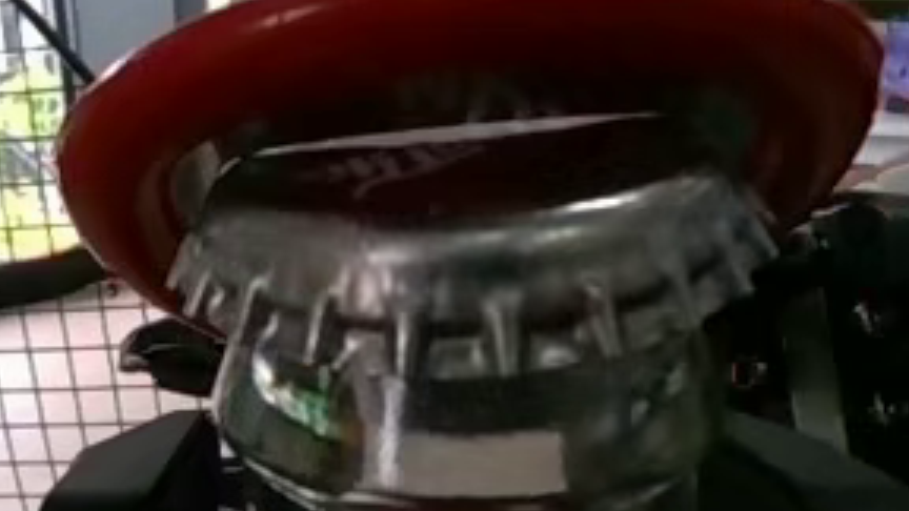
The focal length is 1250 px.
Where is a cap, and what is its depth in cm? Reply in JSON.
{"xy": [487, 253], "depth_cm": 6.8}
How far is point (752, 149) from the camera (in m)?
0.08
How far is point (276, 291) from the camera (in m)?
0.07
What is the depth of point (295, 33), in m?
0.07
